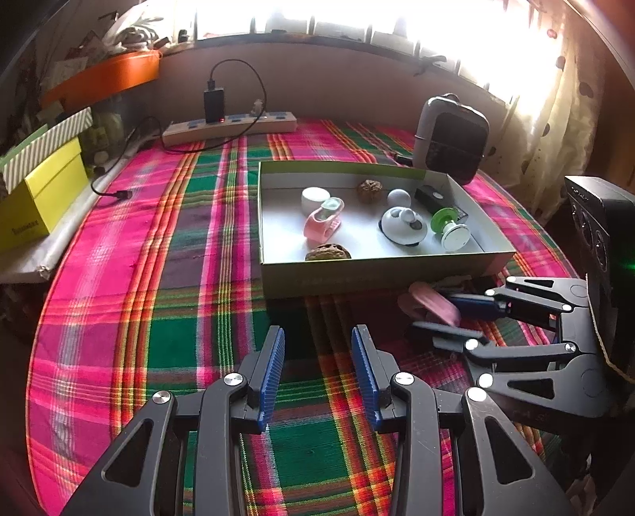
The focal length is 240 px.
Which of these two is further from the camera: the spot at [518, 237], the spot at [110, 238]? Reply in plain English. Between the spot at [110, 238] and the spot at [518, 237], the one that lies farther from the camera is the spot at [518, 237].
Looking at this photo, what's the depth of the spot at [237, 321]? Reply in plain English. The z-distance from the camera to the spot at [237, 321] is 15.4 cm.
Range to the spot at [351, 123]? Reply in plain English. In camera coordinates, the spot at [351, 123] has a depth of 50.7 cm.
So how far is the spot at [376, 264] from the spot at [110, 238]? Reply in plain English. The distance from the spot at [376, 264] to the spot at [110, 238] is 25.7 cm.
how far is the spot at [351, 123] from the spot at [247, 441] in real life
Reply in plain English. Measured point to point, the spot at [247, 441] and the spot at [351, 123] are 60.9 cm apart.
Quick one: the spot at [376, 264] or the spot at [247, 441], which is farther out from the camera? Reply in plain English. Of the spot at [247, 441] and the spot at [376, 264], the camera is farther from the spot at [376, 264].
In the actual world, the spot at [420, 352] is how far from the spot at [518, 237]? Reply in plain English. In the real scene, the spot at [420, 352] and the spot at [518, 237] are separated by 28.5 cm, point to point.
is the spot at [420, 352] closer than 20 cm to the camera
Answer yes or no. yes
